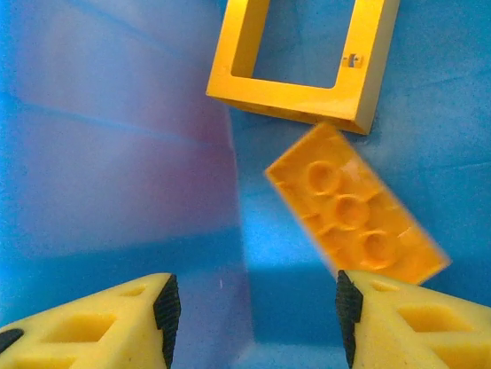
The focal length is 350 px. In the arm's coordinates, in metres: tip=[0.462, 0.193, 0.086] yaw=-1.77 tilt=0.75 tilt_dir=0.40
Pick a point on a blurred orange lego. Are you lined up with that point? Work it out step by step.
Blurred orange lego: at (353, 210)
Spot straight below the gripper: (325, 258)
Offset right in the image ≈ 0.017 m
Offset up in the image ≈ 0.021 m
Image right, in the arm's axes = (cos(yaw), sin(yaw)) = (cos(-1.77), sin(-1.77)) = (-0.198, -0.980)
Image up, in the arm's axes = (-sin(yaw), cos(yaw)) = (0.980, -0.198)
Move = offset right × image right + offset up × image up = 0.017 × (-0.198, -0.980) + 0.021 × (0.980, -0.198) = (0.017, -0.021) m
New position = tip + move = (0.462, 0.193) + (0.017, -0.021) = (0.479, 0.172) m
Length of the move = √(0.017² + (-0.021)²) = 0.027 m
Lined up (within 0.02 m)? 0.027 ≥ 0.02, so no
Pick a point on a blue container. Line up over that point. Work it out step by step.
Blue container: at (101, 139)
Spot straight below the gripper: (325, 258)
Offset right in the image ≈ -0.044 m
Offset up in the image ≈ 0.043 m
Image right, in the arm's axes = (cos(yaw), sin(yaw)) = (cos(-1.77), sin(-1.77)) = (-0.198, -0.980)
Image up, in the arm's axes = (-sin(yaw), cos(yaw)) = (0.980, -0.198)
Move = offset right × image right + offset up × image up = -0.044 × (-0.198, -0.980) + 0.043 × (0.980, -0.198) = (0.051, 0.035) m
New position = tip + move = (0.462, 0.193) + (0.051, 0.035) = (0.513, 0.228) m
Length of the move = √(0.051² + 0.035²) = 0.062 m
Lined up to begin with (within 0.02 m)? 0.062 ≥ 0.02, so no
